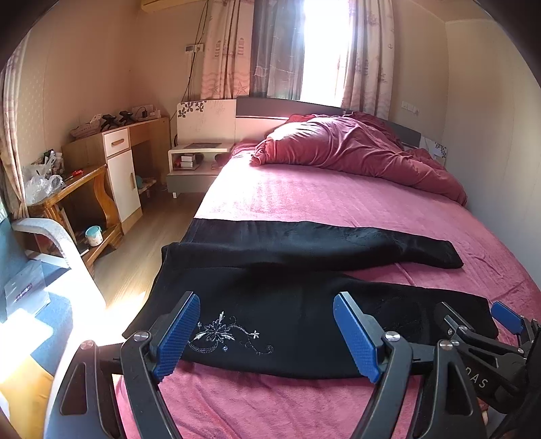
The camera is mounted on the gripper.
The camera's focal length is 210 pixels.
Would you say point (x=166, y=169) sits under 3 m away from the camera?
yes

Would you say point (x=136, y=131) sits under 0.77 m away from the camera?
no

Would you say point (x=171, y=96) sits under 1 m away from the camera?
no

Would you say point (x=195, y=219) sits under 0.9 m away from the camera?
yes

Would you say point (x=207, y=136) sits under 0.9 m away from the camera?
no

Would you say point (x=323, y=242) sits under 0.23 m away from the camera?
no

